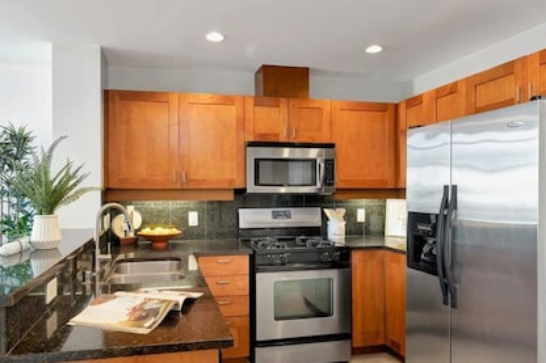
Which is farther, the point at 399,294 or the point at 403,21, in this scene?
the point at 399,294

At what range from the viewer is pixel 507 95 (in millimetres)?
2811

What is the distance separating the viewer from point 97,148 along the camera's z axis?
296 cm

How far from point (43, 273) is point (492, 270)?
6.60 feet

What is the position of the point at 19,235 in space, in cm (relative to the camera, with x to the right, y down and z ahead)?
(-176, 37, 273)

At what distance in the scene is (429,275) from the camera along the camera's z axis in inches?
102

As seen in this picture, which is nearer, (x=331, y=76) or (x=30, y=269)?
(x=30, y=269)

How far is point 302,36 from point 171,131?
125 cm

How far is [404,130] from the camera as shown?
12.5 ft

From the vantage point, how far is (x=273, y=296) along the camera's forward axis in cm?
318

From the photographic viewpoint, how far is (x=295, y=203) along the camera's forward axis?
154 inches

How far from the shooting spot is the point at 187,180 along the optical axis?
11.1 feet

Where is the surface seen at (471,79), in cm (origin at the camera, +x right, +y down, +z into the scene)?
(137, -70, 309)

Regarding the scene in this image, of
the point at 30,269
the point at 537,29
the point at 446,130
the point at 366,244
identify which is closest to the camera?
the point at 30,269

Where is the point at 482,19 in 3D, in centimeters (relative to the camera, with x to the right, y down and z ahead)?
(129, -101, 279)

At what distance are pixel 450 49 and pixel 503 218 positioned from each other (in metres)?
1.77

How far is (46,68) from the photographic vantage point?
342 centimetres

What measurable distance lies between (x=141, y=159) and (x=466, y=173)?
230 centimetres

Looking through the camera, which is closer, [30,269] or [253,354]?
[30,269]

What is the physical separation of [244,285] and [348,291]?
85 centimetres

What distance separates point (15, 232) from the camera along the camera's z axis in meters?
2.92

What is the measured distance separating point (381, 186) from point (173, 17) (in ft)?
7.49

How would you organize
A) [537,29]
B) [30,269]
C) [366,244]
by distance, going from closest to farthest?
[30,269], [537,29], [366,244]
